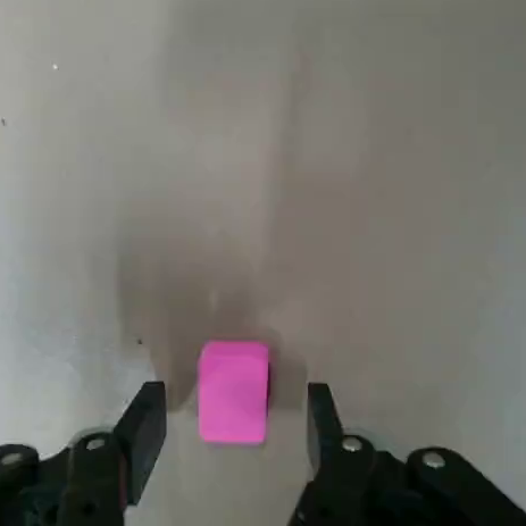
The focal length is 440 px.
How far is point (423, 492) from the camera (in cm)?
9.3
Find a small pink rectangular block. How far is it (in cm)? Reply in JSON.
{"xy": [232, 367], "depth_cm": 14.7}
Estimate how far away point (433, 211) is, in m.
0.144
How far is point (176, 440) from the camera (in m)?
0.167
